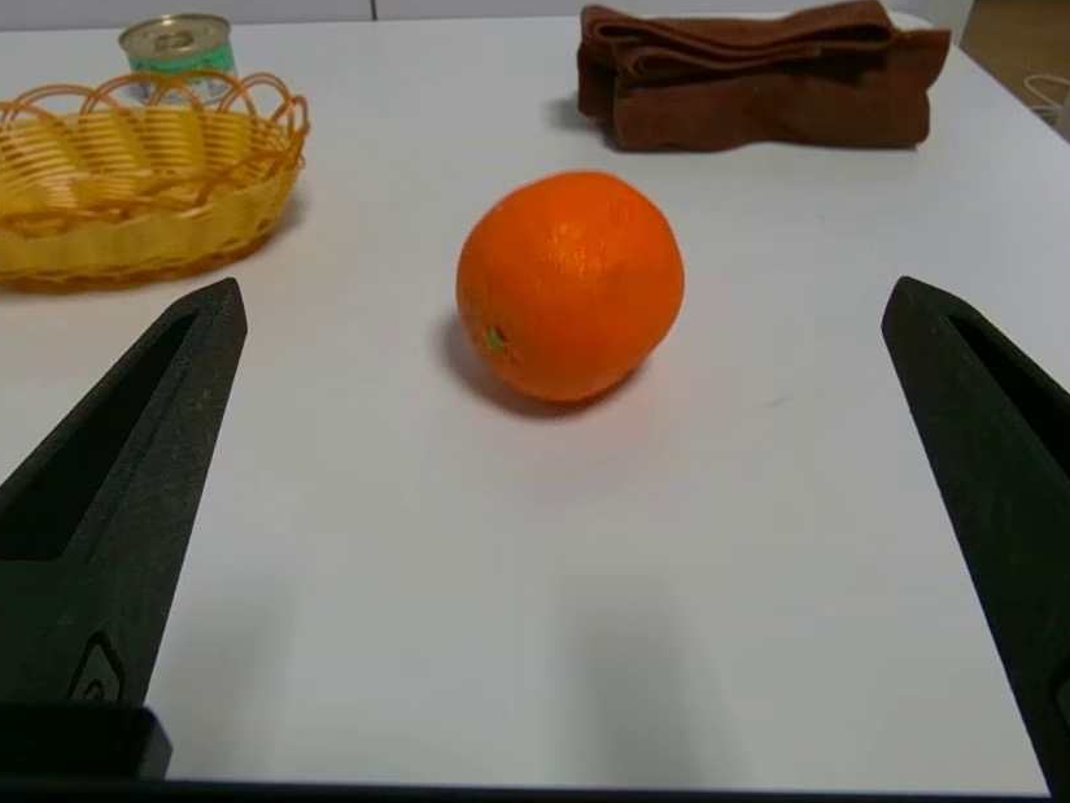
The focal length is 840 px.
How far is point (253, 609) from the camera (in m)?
0.24
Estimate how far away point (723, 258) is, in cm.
36.8
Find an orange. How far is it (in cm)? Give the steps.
Location: (571, 283)
Edge pixels: (485, 367), (651, 201)
Span in the image = √((651 - 485)² + (367 - 201)²) = 235 px
True span ≈ 7.7 cm
Depth = focal length · true span / span in the image = 840 · 7.7 / 235 = 27.5 cm
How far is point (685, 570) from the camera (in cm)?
24.3
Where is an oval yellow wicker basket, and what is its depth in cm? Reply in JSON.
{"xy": [88, 245], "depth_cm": 34.1}
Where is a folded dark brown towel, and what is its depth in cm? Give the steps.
Location: (758, 73)
Edge pixels: (579, 79), (939, 72)
Span in the image = √((939 - 579)² + (79 - 72)²) = 360 px
True span ≈ 17.8 cm
Depth = focal length · true span / span in the image = 840 · 17.8 / 360 = 41.5 cm
